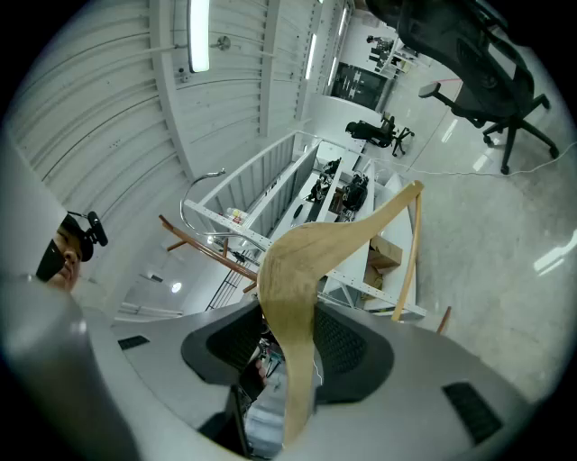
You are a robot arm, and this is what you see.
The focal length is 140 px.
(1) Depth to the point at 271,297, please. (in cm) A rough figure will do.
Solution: The camera is 10 cm from the point at 271,297.
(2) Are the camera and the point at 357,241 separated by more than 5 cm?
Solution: yes
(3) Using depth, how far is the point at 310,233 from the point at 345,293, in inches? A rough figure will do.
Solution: Looks like 43 in.
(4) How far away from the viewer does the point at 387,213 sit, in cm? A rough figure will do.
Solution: 11 cm or so.
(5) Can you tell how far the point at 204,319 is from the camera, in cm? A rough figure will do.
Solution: It's about 6 cm away.
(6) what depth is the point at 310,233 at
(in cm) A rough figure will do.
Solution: Roughly 11 cm.
